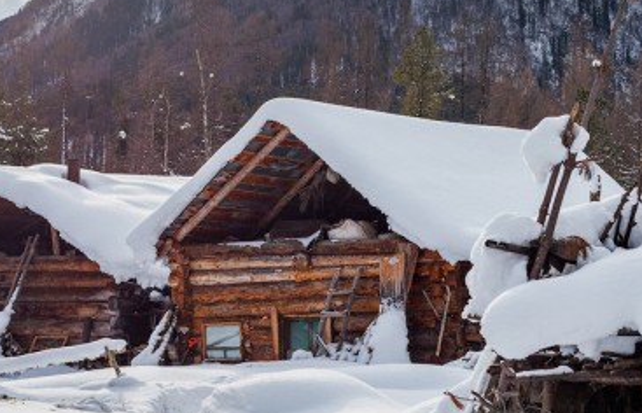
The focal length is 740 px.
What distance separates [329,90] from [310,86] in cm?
1671

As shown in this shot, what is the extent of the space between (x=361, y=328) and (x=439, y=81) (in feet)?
84.2

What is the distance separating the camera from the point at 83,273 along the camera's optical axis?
57.0 ft

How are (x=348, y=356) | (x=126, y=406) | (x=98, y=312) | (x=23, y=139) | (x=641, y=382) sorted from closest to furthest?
1. (x=641, y=382)
2. (x=126, y=406)
3. (x=348, y=356)
4. (x=98, y=312)
5. (x=23, y=139)

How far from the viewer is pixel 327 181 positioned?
15.3m

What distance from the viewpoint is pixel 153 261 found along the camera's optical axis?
15412mm

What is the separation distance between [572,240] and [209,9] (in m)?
39.1

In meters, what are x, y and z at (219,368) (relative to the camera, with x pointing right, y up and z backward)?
(-1.74, -2.79, -12.72)

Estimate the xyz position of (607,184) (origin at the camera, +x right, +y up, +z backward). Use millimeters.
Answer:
(6921, 526, -17823)

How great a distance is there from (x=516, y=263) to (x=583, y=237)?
56cm

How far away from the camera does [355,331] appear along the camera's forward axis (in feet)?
45.0

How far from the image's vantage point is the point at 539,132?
6062 mm

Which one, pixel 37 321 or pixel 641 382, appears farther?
pixel 37 321

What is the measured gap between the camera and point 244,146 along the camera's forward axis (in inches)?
518

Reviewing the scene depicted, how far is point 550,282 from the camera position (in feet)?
17.0

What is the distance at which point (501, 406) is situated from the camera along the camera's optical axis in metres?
5.85

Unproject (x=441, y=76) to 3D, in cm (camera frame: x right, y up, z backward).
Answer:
(606, 650, -3766)

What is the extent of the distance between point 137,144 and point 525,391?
42.3 meters

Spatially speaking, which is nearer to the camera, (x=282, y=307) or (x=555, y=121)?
(x=555, y=121)

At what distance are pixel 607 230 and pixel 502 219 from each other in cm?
88

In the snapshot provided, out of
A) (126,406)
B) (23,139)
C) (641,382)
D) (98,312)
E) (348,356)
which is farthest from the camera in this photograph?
(23,139)

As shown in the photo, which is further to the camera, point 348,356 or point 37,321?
point 37,321

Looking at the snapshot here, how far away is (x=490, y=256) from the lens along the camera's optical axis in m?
6.07
